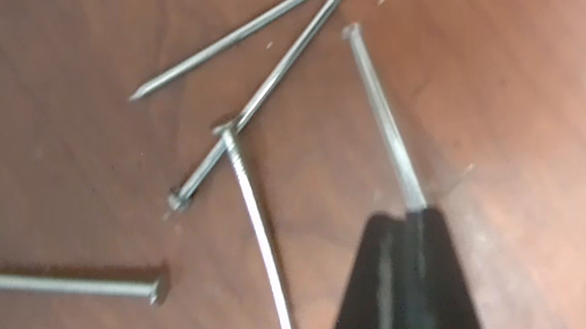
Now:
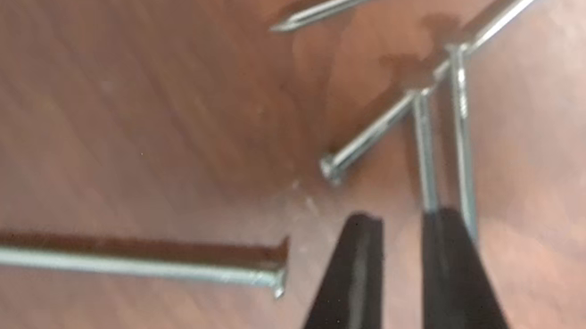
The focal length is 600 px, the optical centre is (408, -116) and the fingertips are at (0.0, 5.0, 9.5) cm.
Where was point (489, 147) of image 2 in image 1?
[300, 174]
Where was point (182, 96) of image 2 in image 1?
[84, 155]
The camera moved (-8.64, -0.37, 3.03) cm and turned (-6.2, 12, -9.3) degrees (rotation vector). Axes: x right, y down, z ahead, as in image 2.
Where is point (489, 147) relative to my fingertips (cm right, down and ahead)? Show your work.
Same point in image 1: (300, 174)
Lens distortion: small
Corrected for the turn = (300, 174) rotated by (6.2, -12, 9.3) degrees = (129, 83)
Shift in x = 129 - 489 = -360 px
Pixels from centre = 129 - 408 = -279 px
Depth = (focal length × move right - pixels from centre × move ahead) / shift = (600 × (-8.64) - (-279) × 3.03) / (-360) = (-5184 - (-845.37)) / (-360) = -4338.63 / (-360) = 12.1 cm
Right of the camera ≈ 1.6 cm
Down from the camera ≈ 5.0 cm
From the fingertips = (right, down, depth) - fingertips = (1.6, 5.0, 12.1) - (0.0, 5.0, 9.5) = (1.6, 0.0, 2.6) cm
Would closing now pinch that exact spot? no
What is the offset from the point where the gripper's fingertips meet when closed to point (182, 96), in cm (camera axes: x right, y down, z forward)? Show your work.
Same point in image 1: (84, 155)
Lens distortion: small
Corrected for the turn = (84, 155) rotated by (6.2, -12, 9.3) degrees = (-125, 44)
Shift in x = -125 - 182 = -307 px
Pixels from centre = -125 - 408 = -533 px
Depth = (focal length × move right - pixels from centre × move ahead) / shift = (600 × (-8.64) - (-533) × 3.03) / (-307) = (-5184 - (-1614.99)) / (-307) = -3569.01 / (-307) = 11.6 cm
Right of the camera ≈ -4.4 cm
Down from the camera ≈ 3.8 cm
From the fingertips = (right, down, depth) - fingertips = (-4.4, 3.8, 11.6) - (0.0, 5.0, 9.5) = (-4.4, -1.2, 2.1) cm
Would closing now pinch that exact spot? no
